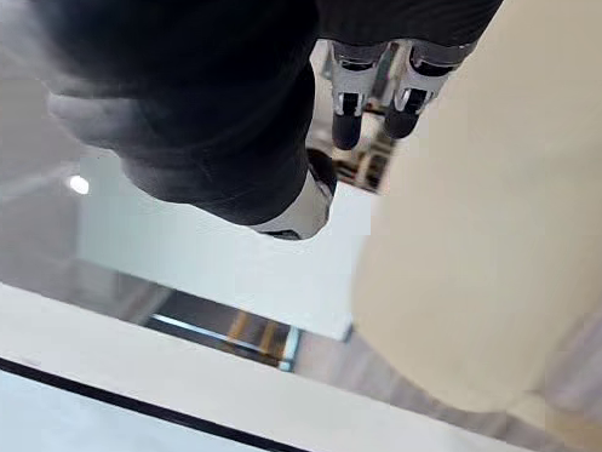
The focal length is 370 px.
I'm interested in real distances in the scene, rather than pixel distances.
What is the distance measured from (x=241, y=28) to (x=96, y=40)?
1.6cm

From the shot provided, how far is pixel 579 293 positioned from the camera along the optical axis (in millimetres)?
241

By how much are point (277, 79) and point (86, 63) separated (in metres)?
0.024

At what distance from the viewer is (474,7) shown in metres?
0.068

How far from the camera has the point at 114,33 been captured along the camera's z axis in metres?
0.039

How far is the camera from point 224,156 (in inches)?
2.32

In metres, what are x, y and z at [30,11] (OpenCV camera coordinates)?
(-0.028, -0.022, 0.038)

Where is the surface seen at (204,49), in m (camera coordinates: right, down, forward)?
(-0.011, -0.021, 0.043)

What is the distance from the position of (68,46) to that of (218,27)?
1.6cm

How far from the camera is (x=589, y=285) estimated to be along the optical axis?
0.779 feet

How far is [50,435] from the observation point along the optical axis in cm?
38.6

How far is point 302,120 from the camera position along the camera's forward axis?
0.215 feet

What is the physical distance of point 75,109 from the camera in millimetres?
47

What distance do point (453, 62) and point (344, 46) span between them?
0.134ft

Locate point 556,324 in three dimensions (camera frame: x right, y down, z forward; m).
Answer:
(0.177, 0.068, 0.250)

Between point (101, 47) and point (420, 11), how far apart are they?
5.5 centimetres

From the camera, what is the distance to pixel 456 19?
0.071m
